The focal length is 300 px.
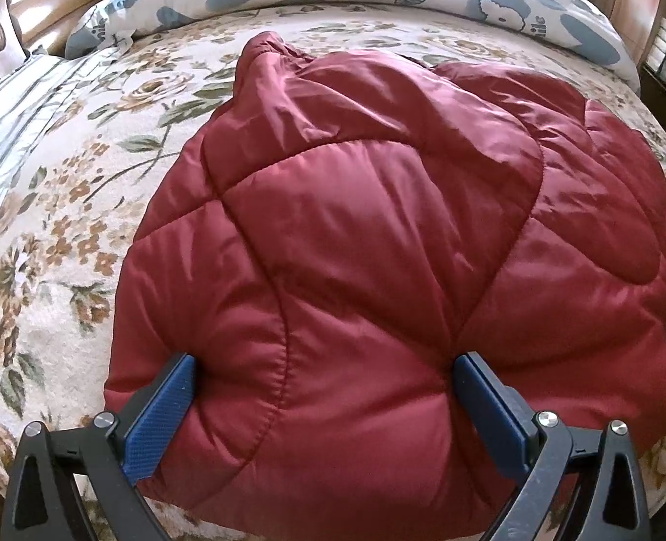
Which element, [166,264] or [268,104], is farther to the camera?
[268,104]

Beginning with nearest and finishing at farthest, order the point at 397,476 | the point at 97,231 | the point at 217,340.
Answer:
1. the point at 397,476
2. the point at 217,340
3. the point at 97,231

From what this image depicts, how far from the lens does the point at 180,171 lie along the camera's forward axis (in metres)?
0.13

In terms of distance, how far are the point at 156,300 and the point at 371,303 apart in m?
0.09

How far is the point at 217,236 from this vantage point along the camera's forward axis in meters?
0.12

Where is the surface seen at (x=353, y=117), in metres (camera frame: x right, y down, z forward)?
(0.011, -0.076, 0.136)

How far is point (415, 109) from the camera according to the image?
0.440ft

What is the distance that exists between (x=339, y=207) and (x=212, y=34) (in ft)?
2.18

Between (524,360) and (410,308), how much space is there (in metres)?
0.05

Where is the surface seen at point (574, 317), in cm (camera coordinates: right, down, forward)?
(9.4, 1.9, 8.8)

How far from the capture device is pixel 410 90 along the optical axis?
0.14m

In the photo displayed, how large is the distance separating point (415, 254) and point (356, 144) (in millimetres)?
58

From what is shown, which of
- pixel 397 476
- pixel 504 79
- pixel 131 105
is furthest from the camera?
pixel 131 105

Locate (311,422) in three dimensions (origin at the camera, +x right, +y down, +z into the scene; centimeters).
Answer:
(-0.7, 5.0, 9.0)

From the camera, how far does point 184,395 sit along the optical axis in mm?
93

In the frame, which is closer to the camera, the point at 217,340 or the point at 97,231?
the point at 217,340

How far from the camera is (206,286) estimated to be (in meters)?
0.11

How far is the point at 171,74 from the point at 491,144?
0.51 meters

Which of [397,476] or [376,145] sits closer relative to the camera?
[397,476]

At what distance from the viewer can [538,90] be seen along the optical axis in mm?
158

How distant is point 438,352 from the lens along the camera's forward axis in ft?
0.34

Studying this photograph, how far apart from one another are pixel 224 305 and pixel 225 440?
5.0cm

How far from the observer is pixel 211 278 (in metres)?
0.11
